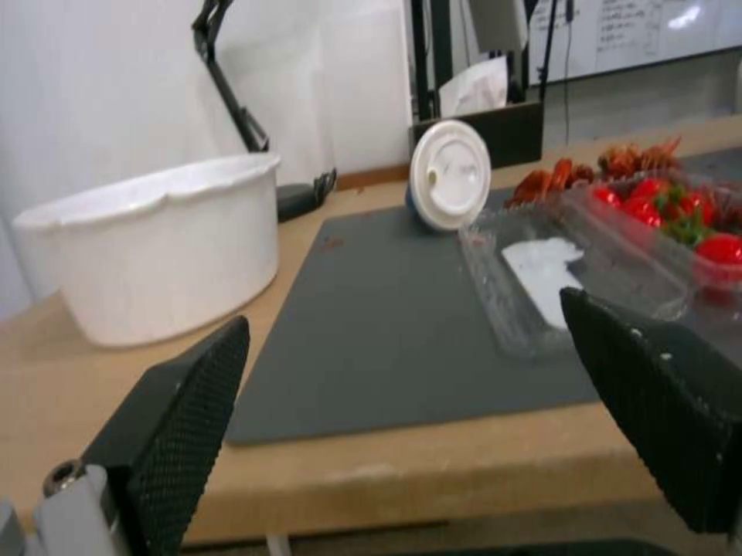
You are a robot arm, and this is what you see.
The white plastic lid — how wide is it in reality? roughly 0.090 m
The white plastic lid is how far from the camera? roughly 0.406 m
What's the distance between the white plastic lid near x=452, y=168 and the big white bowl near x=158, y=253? roughly 0.287 m
